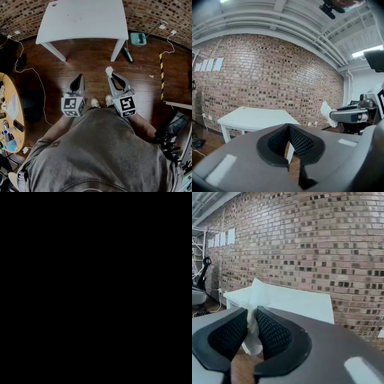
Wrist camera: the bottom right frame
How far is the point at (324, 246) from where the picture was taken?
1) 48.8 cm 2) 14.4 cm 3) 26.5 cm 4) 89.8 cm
4)
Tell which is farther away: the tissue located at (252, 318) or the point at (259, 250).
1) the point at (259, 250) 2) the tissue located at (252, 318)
1)
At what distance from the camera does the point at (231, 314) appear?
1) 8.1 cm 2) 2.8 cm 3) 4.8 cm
1)
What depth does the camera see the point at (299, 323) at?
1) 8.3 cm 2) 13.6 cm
1)
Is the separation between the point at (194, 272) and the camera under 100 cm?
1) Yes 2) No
2)
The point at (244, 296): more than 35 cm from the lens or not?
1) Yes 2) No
1)
